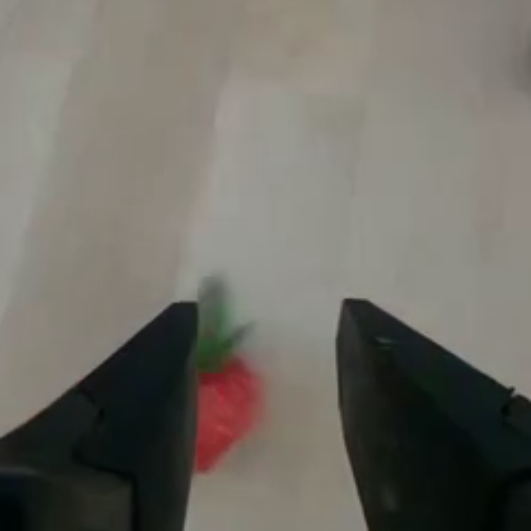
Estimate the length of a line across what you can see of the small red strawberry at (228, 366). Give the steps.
Real size ~ 5.1 cm
Edge pixels: (227, 453), (230, 288)
Size in the image = sqrt((230 - 227)**2 + (453 - 288)**2) = 165 px
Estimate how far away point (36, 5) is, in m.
0.248
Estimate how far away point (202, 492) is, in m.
0.206
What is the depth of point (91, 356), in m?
0.216
